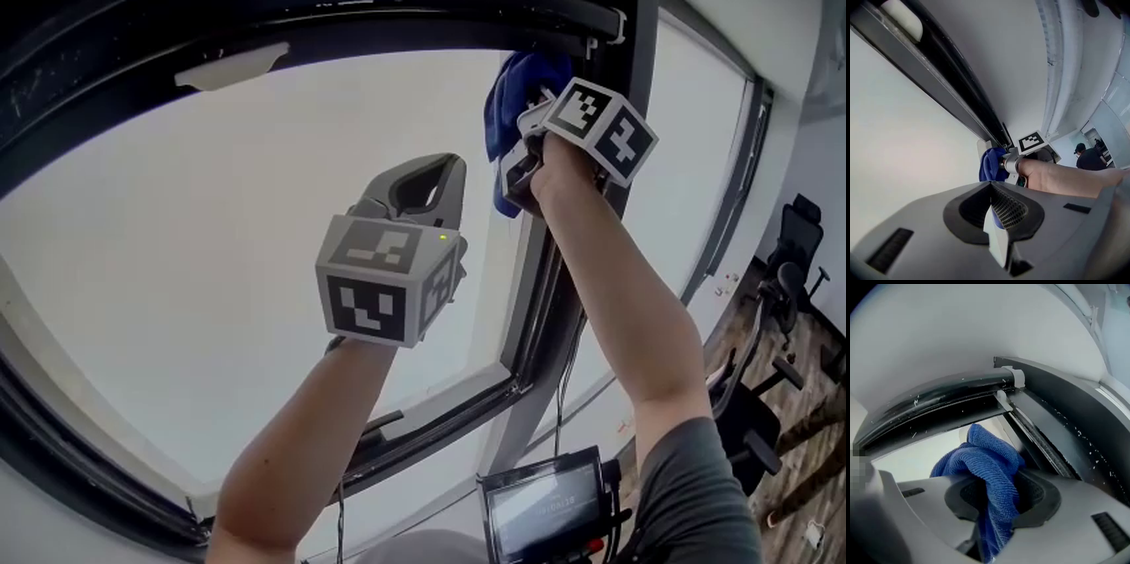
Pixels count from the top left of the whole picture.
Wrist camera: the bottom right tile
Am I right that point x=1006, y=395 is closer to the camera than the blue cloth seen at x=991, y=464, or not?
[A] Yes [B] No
B
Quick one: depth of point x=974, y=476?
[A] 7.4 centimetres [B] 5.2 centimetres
A
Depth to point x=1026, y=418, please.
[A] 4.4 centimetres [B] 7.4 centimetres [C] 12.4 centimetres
B
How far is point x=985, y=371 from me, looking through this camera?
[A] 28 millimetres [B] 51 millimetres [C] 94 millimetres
C
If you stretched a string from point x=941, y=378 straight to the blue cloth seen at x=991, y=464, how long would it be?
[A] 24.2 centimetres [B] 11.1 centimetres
B
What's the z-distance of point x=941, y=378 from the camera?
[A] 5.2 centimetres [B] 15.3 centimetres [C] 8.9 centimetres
C
